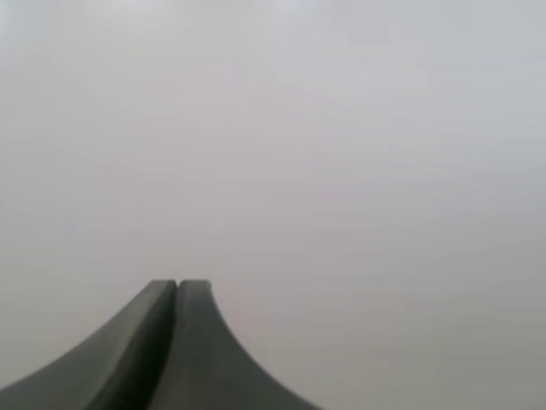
Relative to the camera, pixel (285, 313) sits at a depth of 0.579m.
Relative to the camera, pixel (213, 217) sits at a depth of 0.577m.
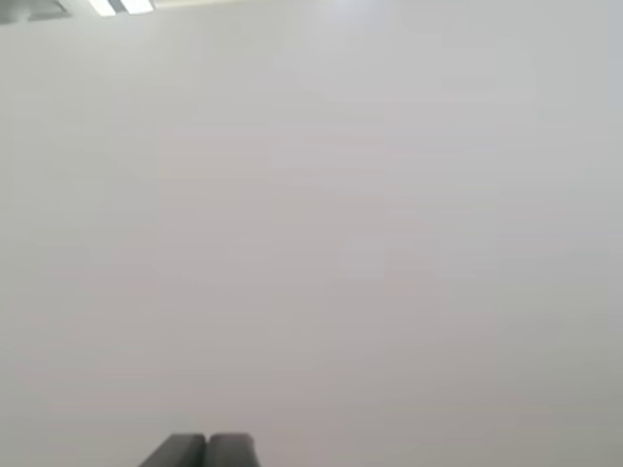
Relative to the camera, pixel (258, 270) sits at a depth of 0.516m.
Relative to the camera, pixel (296, 97) sits at a depth of 0.529m.
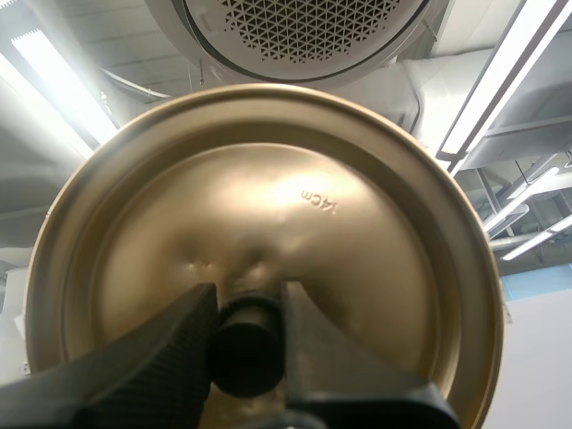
Relative to the camera, pixel (123, 28) sits at a depth of 1.849m.
Relative to the camera, pixel (535, 118) sits at a depth of 2.181m.
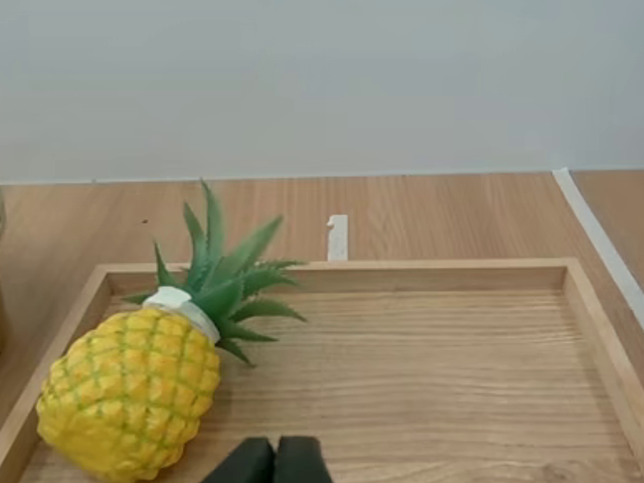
Relative to the camera, pixel (307, 132) sits at a depth of 0.471m.
Relative to the camera, pixel (32, 190) sits at a depth of 0.494m.
